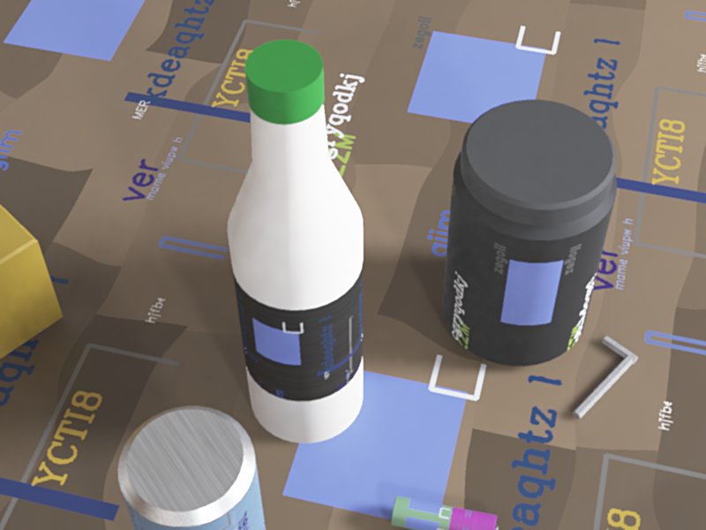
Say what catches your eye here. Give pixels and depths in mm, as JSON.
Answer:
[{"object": "hex key", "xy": [609, 379], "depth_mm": 631}, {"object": "jar", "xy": [527, 230], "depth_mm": 554}]

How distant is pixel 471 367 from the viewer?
64.2 centimetres

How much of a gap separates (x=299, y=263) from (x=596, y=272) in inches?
7.12

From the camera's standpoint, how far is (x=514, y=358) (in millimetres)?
630

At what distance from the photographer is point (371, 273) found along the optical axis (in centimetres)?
68.4

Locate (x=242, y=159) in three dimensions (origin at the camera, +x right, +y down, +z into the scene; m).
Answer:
(-0.069, -0.066, 0.742)

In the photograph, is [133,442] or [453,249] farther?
[453,249]

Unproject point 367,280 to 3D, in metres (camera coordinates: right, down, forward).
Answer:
(0.008, 0.009, 0.681)

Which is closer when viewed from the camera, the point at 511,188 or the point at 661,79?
the point at 511,188

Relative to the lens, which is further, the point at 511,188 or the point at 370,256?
the point at 370,256

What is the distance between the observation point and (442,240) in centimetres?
69.9

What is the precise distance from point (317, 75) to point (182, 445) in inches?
5.97

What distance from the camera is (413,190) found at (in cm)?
72.5

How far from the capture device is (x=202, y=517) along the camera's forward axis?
0.443 meters

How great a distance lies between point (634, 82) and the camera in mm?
784

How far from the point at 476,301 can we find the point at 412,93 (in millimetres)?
219

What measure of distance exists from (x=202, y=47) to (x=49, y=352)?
26.1 cm

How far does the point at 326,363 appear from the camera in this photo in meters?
0.562
